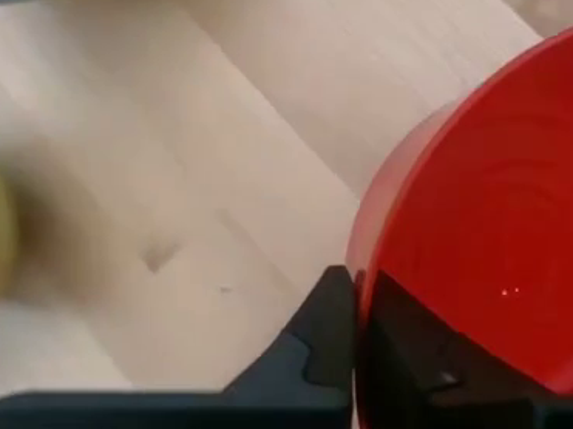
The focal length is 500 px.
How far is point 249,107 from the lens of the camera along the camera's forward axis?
0.758ft

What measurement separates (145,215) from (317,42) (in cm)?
11.6

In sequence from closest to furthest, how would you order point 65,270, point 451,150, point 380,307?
point 380,307 < point 451,150 < point 65,270

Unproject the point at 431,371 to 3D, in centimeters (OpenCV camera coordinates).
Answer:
(1.8, 2.0, 6.3)

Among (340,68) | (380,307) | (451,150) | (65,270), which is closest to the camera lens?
(380,307)

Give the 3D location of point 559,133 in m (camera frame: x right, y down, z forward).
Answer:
(0.072, -0.021, 0.129)

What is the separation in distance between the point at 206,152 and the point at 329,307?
0.554ft

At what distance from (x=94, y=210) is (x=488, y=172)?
0.197m

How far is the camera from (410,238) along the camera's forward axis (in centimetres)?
13.3

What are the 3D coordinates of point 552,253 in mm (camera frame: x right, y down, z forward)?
(77, 11, 142)

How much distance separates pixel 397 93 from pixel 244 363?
0.471ft

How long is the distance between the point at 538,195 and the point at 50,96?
0.772ft

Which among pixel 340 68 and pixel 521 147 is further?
pixel 340 68

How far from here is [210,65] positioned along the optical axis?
0.772 ft

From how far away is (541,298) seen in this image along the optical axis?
0.144 metres

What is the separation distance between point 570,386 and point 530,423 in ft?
0.432

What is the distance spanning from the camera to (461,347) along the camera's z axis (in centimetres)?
6.8

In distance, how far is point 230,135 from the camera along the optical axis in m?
0.235

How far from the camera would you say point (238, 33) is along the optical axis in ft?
0.756

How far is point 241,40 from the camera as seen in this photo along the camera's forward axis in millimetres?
230

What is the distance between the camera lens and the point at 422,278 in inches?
5.41

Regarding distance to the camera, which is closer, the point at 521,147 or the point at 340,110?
the point at 521,147
